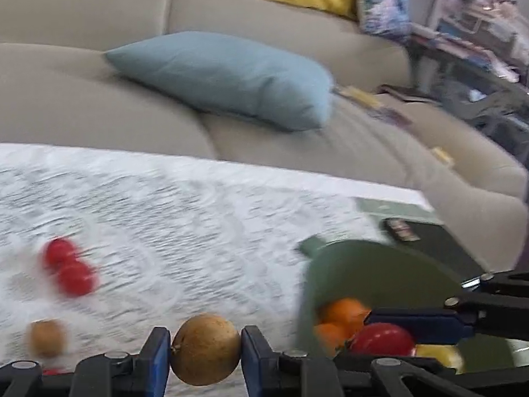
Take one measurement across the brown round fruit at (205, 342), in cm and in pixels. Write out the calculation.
Physical size ≈ 2.5 cm
Opposite edges: (205, 314), (205, 385)
Apparent size = 385 - 314 = 71 px
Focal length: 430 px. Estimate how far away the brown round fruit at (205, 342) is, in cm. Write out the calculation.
Distance = focal length * physical size / apparent size = 430 * 2.5 / 71 = 15.1 cm
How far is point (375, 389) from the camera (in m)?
0.089
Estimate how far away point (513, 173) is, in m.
1.023
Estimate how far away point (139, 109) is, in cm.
72.0
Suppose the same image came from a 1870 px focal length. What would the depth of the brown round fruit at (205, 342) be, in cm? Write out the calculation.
Distance = focal length * physical size / apparent size = 1870 * 2.5 / 71 = 65.8 cm
